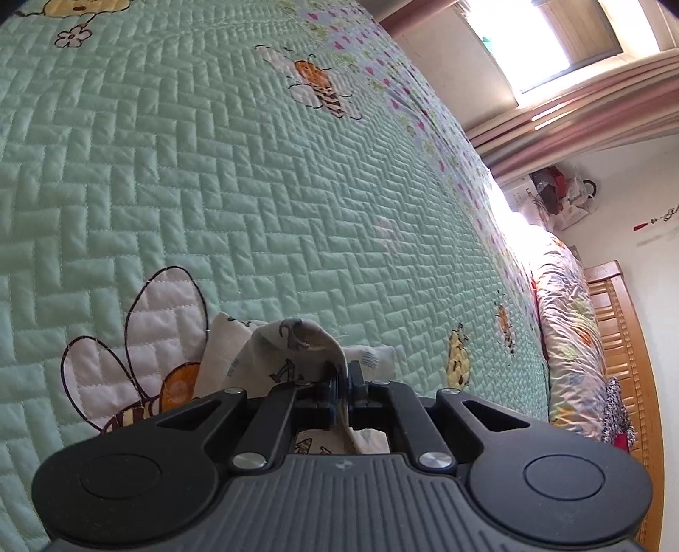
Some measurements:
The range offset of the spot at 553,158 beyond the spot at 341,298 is 57 inches.
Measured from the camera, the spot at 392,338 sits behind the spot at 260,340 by 6 inches.
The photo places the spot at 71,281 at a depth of 4 inches.
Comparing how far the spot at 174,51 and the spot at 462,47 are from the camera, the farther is the spot at 462,47.
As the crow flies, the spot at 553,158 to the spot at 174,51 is 91 inches.
